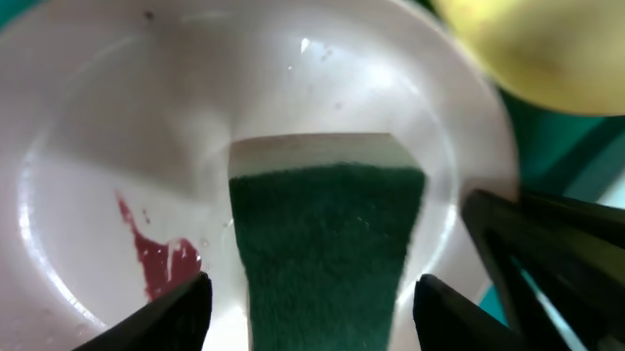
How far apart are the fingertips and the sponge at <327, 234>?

19 millimeters

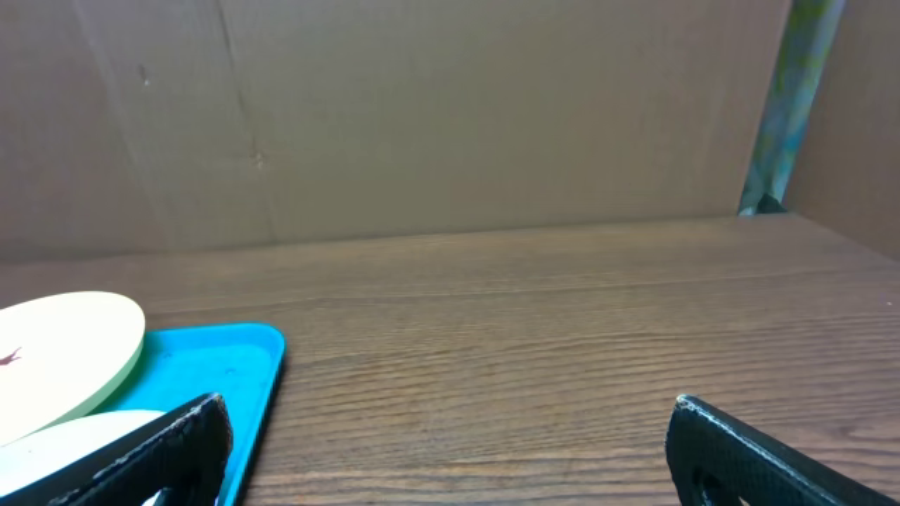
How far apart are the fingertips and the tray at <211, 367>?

367 millimeters

